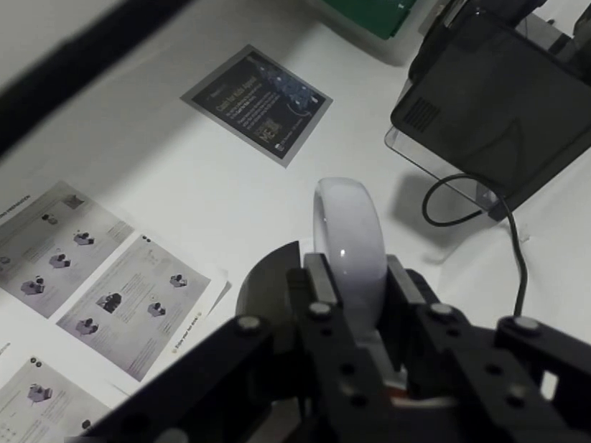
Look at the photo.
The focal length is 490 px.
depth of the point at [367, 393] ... 8.9 cm
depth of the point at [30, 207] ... 58.3 cm
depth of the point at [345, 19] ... 136.4 cm
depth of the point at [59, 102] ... 69.4 cm
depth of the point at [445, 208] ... 87.7 cm
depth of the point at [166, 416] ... 8.7 cm
